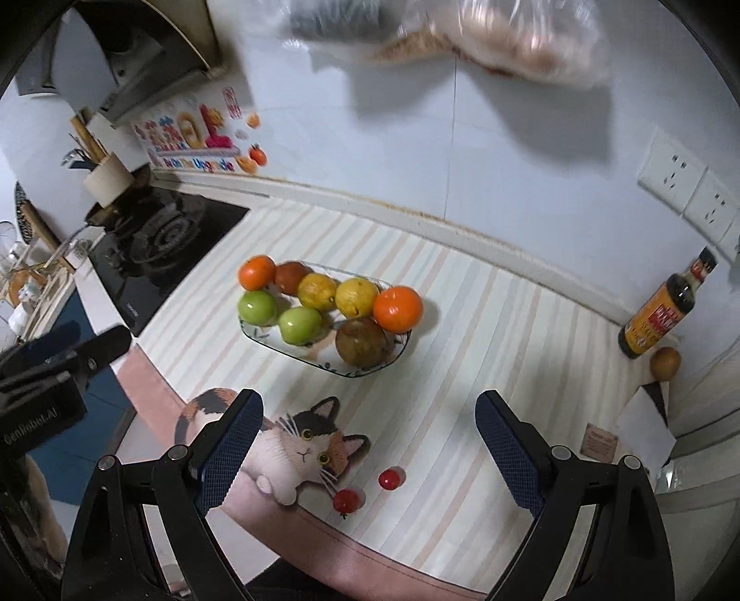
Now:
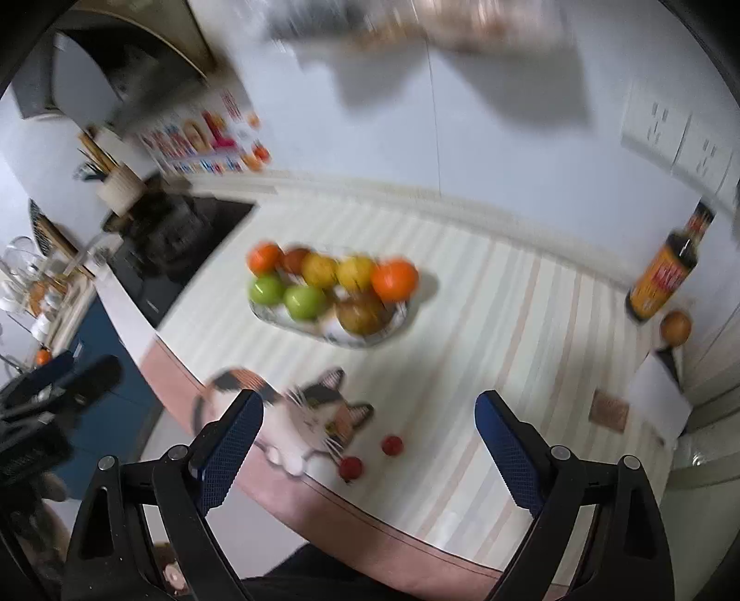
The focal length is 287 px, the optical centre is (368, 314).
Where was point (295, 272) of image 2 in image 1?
[289, 290]
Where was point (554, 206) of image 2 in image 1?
[560, 241]
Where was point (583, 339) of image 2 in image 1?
[578, 373]
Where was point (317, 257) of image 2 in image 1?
[313, 275]
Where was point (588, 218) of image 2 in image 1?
[591, 255]
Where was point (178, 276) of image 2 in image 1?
[161, 279]
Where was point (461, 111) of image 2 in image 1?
[481, 136]
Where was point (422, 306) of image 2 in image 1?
[422, 335]
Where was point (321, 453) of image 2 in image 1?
[314, 484]
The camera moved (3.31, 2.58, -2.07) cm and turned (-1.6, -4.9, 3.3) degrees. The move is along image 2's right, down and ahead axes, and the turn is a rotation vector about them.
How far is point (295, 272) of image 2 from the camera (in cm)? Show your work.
Match in image 1: (289, 290)
Lens distortion: small
Corrected for the turn = (289, 290) rotated by (1.6, 4.9, -3.3) degrees = (313, 286)
Parallax in x = 313 - 295 = 18 px
Pixels from centre = 313 - 368 = -55 px
Depth = (focal length * move right - pixels from centre * move ahead) / parallax = (287 * 3.31 - (-55) * (-2.07)) / 18 = (949.97 - 113.85) / 18 = 836.12 / 18 = 46.5 cm
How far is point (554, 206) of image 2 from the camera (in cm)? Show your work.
Match in image 1: (560, 241)
Lens distortion: too large to triangulate
Estimated depth: about 35.5 cm
